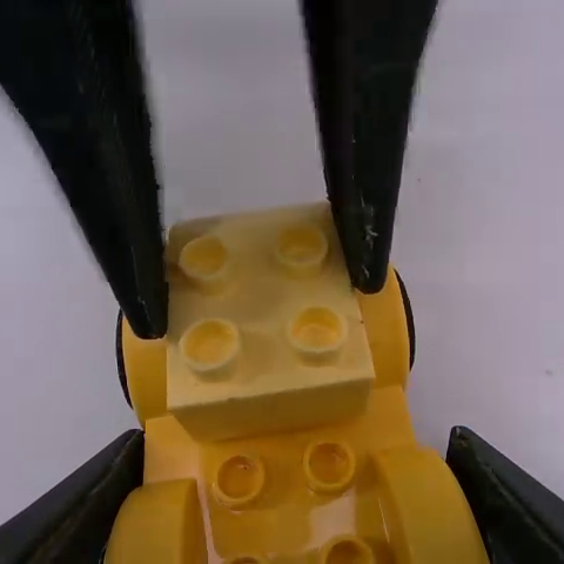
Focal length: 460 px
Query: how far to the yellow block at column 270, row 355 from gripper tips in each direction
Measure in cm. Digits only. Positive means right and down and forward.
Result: [-0.5, -3.0, -0.8]
